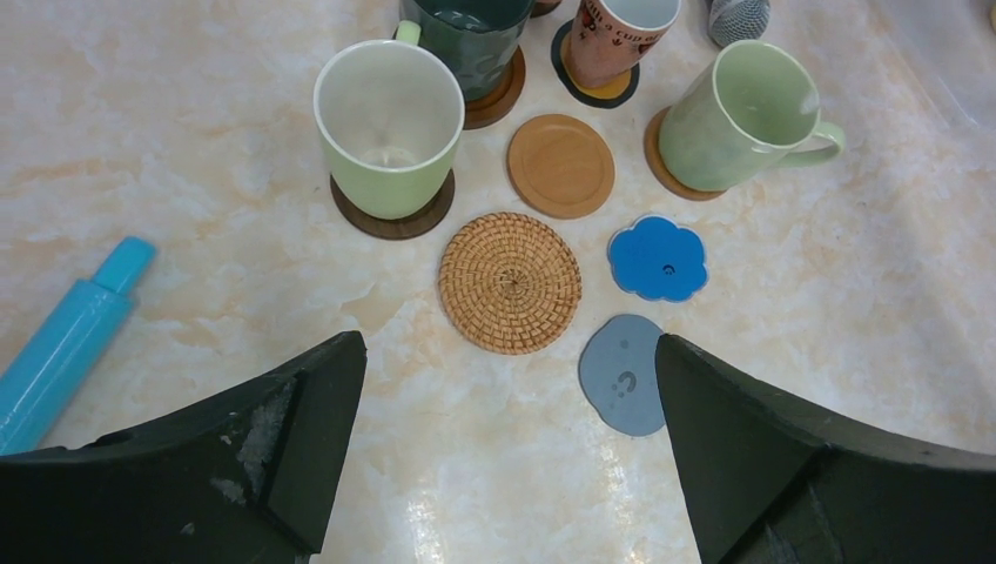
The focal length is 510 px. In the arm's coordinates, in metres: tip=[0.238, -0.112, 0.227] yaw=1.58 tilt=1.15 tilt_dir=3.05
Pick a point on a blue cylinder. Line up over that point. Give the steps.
Blue cylinder: pixel (53, 363)
Spot straight below the gripper: (439, 391)
Error right in the image: about -0.219 m
Error up in the image: about 0.010 m
Image right, in the arm's axes = (cos(yaw), sin(yaw)) = (cos(1.58), sin(1.58)) = (-0.009, 1.000)
Image up, in the arm's axes = (-sin(yaw), cos(yaw)) = (-1.000, -0.009)
Move = error right * image right + error up * image up = -0.219 * (-0.009, 1.000) + 0.010 * (-1.000, -0.009) = (-0.008, -0.219) m
Goal = tip + move = (0.238, -0.112) + (-0.008, -0.219) = (0.230, -0.331) m
Length of the move = sqrt((-0.008)^2 + (-0.219)^2) = 0.219 m
Lined up before moving (within 0.02 m)? 0.219 >= 0.02, so no
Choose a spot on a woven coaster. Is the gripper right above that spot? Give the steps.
Woven coaster: pixel (510, 275)
Spot straight below the gripper: (439, 391)
Error right in the image: about 0.048 m
Error up in the image: about 0.086 m
Image right, in the arm's axes = (cos(yaw), sin(yaw)) = (cos(1.58), sin(1.58)) = (-0.009, 1.000)
Image up, in the arm's axes = (-sin(yaw), cos(yaw)) = (-1.000, -0.009)
Move = error right * image right + error up * image up = 0.048 * (-0.009, 1.000) + 0.086 * (-1.000, -0.009) = (-0.086, 0.047) m
Goal = tip + move = (0.238, -0.112) + (-0.086, 0.047) = (0.152, -0.065) m
Length of the move = sqrt((-0.086)^2 + 0.047^2) = 0.098 m
Lined up (within 0.02 m)? 0.098 >= 0.02, so no
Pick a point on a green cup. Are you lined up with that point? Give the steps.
Green cup: pixel (727, 122)
Spot straight below the gripper: (439, 391)
Error right in the image: about 0.181 m
Error up in the image: about 0.177 m
Image right, in the arm's axes = (cos(yaw), sin(yaw)) = (cos(1.58), sin(1.58)) = (-0.009, 1.000)
Image up, in the arm's axes = (-sin(yaw), cos(yaw)) = (-1.000, -0.009)
Move = error right * image right + error up * image up = 0.181 * (-0.009, 1.000) + 0.177 * (-1.000, -0.009) = (-0.179, 0.179) m
Goal = tip + move = (0.238, -0.112) + (-0.179, 0.179) = (0.059, 0.067) m
Length of the move = sqrt((-0.179)^2 + 0.179^2) = 0.253 m
Lined up (within 0.02 m)? 0.253 >= 0.02, so no
